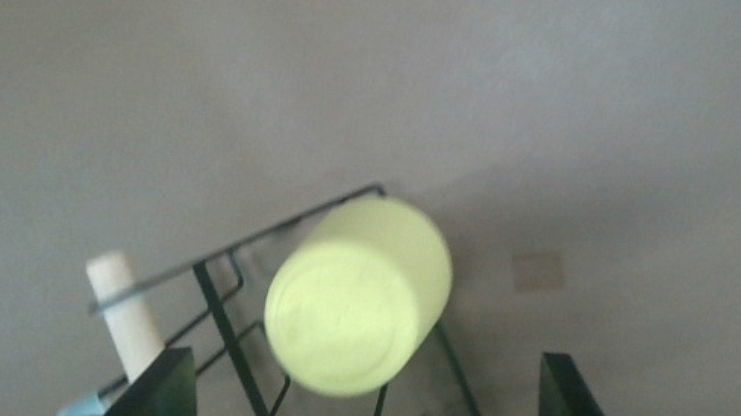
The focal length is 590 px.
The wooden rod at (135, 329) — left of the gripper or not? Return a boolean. true
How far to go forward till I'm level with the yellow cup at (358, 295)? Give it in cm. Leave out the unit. 4.0
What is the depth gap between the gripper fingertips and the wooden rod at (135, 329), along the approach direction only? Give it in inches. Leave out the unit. 1.1
